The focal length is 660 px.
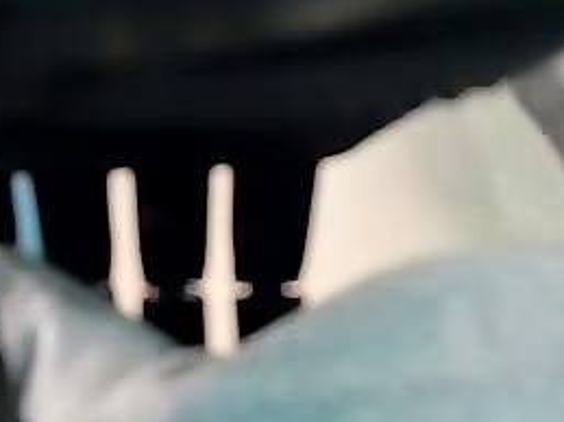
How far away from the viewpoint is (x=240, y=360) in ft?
0.334

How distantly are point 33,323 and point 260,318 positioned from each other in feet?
0.154

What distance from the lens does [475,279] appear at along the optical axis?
4.31 inches

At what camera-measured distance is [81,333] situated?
0.118m

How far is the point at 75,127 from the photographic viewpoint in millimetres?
63

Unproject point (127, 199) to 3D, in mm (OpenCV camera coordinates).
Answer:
(-31, -3, 130)

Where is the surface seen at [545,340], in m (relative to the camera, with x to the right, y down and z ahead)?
(0.039, 0.020, 0.106)

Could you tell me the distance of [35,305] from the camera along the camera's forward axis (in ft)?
0.383

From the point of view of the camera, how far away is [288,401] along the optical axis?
0.097 m

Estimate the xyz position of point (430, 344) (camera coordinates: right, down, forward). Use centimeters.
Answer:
(2.2, 2.0, 10.3)

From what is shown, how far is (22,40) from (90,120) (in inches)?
0.44

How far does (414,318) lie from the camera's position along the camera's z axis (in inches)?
4.14

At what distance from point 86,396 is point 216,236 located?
0.042m

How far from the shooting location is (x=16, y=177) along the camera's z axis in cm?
11.7

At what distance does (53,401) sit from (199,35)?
8.0cm

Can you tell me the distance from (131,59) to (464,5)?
2.8 cm

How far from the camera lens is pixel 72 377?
113 millimetres

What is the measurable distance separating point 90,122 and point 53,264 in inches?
2.95
